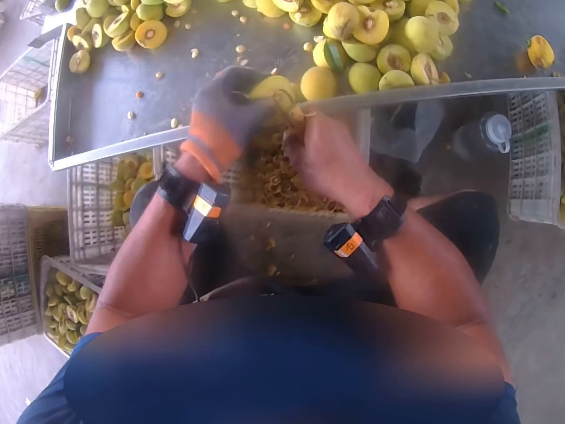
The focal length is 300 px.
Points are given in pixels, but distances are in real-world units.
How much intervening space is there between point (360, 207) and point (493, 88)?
34.5 cm

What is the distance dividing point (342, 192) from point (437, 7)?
36.8 centimetres

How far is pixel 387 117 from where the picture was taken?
2.666 ft

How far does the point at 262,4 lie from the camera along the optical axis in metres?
0.460

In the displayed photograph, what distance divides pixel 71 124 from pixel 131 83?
203mm

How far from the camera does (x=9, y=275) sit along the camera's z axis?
2.144ft

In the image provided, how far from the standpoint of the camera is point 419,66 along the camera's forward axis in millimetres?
410

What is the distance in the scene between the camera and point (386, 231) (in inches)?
12.75

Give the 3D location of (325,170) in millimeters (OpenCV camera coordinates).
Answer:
(49, -47, 341)

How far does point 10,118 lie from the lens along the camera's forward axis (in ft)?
3.014

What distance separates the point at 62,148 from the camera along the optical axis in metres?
0.566

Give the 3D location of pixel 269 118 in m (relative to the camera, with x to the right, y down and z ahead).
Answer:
(-0.015, -0.114, 0.357)

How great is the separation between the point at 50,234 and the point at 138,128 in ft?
2.390

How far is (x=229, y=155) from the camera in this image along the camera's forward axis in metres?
0.328

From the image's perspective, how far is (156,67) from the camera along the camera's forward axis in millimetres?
526

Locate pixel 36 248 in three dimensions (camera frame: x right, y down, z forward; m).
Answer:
(-0.839, 0.157, 0.783)

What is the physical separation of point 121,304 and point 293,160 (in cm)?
27.4

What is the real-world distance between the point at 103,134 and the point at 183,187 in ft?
1.274
